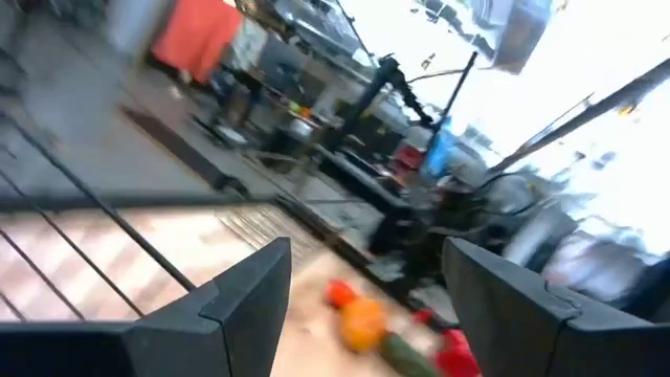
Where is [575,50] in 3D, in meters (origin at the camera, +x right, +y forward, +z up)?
(2.206, 3.117, 1.309)

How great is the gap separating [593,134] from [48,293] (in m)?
3.902

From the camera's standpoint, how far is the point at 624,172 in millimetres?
2995

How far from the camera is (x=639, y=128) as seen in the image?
2.946m

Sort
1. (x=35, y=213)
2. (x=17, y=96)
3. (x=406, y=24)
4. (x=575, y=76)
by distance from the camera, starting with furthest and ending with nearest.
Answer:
(x=406, y=24) > (x=575, y=76) > (x=17, y=96) > (x=35, y=213)

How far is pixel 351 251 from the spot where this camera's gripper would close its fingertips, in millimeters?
708

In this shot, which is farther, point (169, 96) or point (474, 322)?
point (169, 96)

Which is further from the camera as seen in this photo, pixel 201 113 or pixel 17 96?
pixel 201 113

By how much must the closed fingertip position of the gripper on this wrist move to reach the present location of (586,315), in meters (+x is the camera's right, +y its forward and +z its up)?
(0.034, -0.051, -0.003)

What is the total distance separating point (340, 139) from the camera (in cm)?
123.3

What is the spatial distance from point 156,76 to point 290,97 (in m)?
2.356

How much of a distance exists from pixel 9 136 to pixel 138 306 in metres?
2.361

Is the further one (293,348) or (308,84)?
(308,84)

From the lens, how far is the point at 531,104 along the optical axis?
3.375 metres

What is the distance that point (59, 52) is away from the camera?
12.184 feet

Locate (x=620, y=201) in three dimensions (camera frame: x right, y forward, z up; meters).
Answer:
(2.539, 3.015, -0.090)

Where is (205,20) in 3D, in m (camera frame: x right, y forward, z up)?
(-1.899, 4.831, 2.458)

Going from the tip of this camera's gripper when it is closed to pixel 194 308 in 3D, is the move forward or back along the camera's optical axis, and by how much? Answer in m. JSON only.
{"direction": "back", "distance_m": 0.047}

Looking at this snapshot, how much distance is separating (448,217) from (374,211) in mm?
597

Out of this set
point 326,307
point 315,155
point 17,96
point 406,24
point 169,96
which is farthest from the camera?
point 169,96

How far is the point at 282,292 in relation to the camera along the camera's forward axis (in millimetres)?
92

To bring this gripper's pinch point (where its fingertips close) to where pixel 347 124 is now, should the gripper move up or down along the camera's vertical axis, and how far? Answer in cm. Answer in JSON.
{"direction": "up", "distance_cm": 26.0}

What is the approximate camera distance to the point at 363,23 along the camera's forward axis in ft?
13.085

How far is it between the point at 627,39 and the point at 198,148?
411.1 centimetres

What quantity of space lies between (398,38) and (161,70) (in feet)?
11.796

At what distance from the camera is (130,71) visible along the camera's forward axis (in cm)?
469.4

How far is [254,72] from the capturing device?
417.2cm
